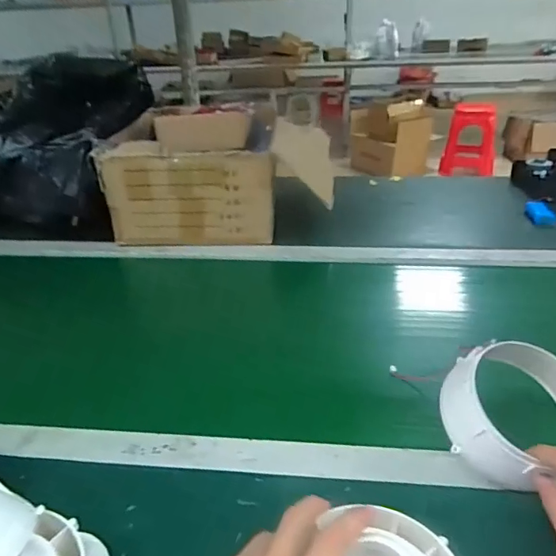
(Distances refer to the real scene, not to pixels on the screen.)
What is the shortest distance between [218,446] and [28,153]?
0.63m

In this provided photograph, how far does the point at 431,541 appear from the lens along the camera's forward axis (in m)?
0.34

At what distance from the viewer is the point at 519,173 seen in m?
1.08

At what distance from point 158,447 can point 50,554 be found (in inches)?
6.05

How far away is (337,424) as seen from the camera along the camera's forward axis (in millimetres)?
1156

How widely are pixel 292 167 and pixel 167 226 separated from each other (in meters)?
0.34

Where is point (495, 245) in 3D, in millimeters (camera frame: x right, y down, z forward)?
(520, -79, 1141)

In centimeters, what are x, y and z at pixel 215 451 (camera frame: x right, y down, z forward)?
(-6.3, 17.4, 48.1)

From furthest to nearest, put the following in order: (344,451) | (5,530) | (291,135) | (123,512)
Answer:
(291,135) > (344,451) > (123,512) > (5,530)

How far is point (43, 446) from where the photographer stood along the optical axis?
0.50 m

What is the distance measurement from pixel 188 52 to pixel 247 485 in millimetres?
2323

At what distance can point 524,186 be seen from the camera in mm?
1089

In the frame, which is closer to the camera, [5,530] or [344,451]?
[5,530]

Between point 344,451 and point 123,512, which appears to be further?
point 344,451

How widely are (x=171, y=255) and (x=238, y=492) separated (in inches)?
18.07

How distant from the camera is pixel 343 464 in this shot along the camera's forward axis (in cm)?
45.6

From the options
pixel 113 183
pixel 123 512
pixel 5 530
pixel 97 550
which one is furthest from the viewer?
pixel 113 183

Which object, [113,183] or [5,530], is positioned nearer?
[5,530]

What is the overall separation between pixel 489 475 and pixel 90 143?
2.386ft

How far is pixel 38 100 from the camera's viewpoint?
2.737ft

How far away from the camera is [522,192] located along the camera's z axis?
3.600 feet

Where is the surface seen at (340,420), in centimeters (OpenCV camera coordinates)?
(15.3, 34.8, 116.0)

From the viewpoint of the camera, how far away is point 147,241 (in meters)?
0.89
